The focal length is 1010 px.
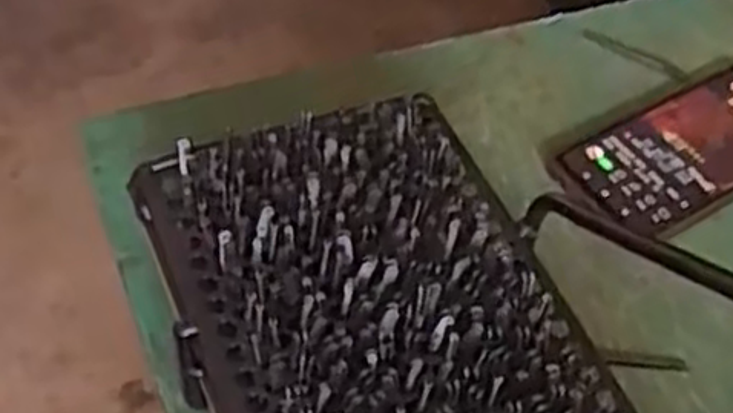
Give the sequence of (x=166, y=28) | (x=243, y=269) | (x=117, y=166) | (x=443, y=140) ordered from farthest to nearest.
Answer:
(x=166, y=28), (x=117, y=166), (x=443, y=140), (x=243, y=269)

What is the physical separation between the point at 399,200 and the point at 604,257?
0.145 metres

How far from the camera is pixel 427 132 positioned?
457 mm

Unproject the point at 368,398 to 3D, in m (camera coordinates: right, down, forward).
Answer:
(0.001, 0.068, 0.359)

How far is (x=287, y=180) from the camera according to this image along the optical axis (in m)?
0.427

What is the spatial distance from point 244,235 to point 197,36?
1116 millimetres

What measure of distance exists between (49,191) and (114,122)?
0.937 meters

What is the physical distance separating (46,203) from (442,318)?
1.142 metres

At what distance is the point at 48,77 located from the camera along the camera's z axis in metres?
1.457

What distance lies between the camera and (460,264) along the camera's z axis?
0.399 meters

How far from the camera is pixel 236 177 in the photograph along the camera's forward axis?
423mm

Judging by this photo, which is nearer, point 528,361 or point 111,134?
point 528,361

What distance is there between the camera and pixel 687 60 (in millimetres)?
612

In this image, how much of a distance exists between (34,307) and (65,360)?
9.4 cm

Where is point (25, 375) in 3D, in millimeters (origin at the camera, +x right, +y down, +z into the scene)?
(-374, 186, 1128)

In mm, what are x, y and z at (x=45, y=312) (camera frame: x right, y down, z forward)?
(-369, 122, 1185)

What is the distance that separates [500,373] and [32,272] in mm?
1011

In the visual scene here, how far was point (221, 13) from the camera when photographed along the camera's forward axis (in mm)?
1481

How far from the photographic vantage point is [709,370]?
472 millimetres

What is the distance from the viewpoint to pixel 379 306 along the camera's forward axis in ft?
1.255

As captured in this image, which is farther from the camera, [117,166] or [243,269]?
[117,166]

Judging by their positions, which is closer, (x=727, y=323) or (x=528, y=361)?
(x=528, y=361)

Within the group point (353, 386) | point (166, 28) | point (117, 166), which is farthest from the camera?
point (166, 28)
